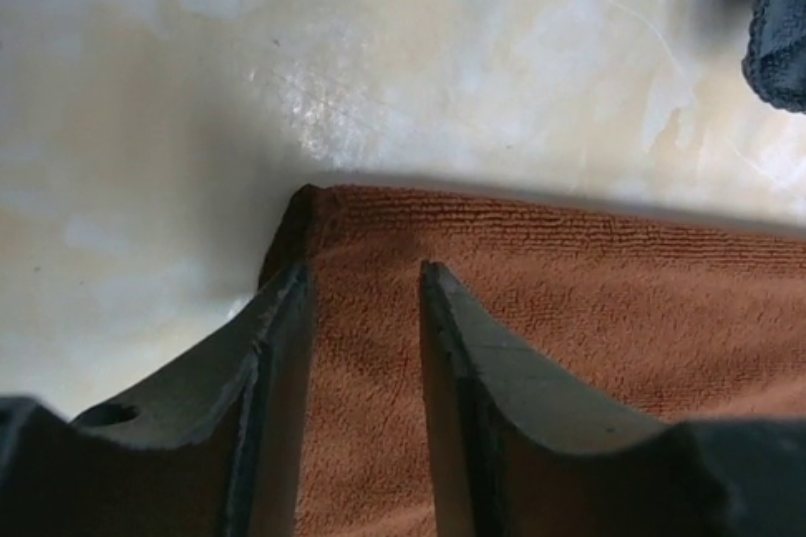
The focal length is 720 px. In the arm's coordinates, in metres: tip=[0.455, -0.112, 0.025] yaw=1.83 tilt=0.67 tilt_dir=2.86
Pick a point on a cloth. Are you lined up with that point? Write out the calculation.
Cloth: at (708, 320)
Where the gripper would land if lowered straight down: (348, 266)
Offset right in the picture ≈ 0.115 m
Offset up in the picture ≈ -0.037 m
Picture right, in the arm's axes = (cos(yaw), sin(yaw)) = (cos(1.83), sin(1.83)) = (-0.256, 0.967)
Picture up, in the arm's axes = (-sin(yaw), cos(yaw)) = (-0.967, -0.256)
Move = offset right × picture right + offset up × picture up = 0.115 × (-0.256, 0.967) + (-0.037) × (-0.967, -0.256) = (0.006, 0.121) m
New position = tip + move = (0.455, -0.112) + (0.006, 0.121) = (0.461, 0.009) m
Distance to move = √(0.006² + 0.121²) = 0.121 m
Lined up (within 0.02 m)? 0.121 ≥ 0.02, so no
